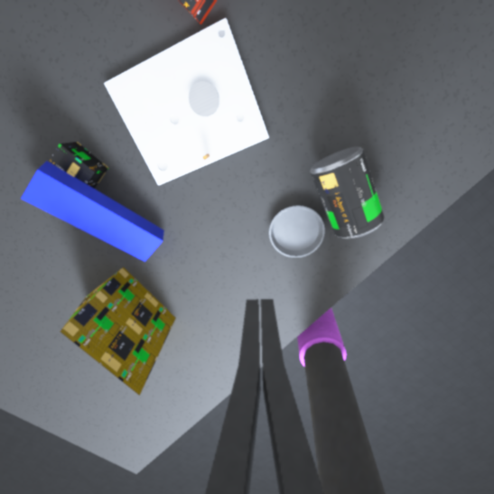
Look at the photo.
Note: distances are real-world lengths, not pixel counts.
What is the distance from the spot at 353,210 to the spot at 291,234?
0.120 meters
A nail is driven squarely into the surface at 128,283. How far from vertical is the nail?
90°
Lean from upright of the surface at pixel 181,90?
90°
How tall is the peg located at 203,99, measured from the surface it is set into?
0.006 meters
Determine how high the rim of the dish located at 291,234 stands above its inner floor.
0.012 meters
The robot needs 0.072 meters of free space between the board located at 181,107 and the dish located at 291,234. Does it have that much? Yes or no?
Yes
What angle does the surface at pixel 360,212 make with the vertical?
85°
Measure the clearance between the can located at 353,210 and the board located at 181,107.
0.075 meters
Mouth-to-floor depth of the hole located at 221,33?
0.006 meters
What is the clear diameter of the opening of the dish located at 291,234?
0.084 meters
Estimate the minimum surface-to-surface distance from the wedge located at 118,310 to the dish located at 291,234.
0.248 meters
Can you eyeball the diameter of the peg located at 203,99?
0.043 meters
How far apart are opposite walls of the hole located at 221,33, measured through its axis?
0.010 meters
